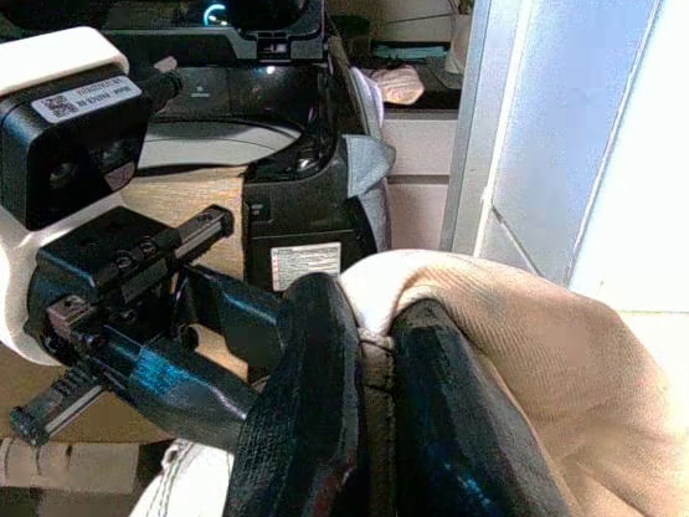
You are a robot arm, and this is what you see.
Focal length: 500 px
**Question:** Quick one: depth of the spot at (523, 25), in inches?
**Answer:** 11.5 in

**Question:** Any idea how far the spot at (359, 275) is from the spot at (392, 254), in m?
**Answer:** 0.008 m

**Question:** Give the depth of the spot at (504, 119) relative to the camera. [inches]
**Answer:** 12.6 in

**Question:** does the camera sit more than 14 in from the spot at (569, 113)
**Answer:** no

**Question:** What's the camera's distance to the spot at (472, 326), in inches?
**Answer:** 3.4 in

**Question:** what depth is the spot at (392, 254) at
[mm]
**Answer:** 94 mm

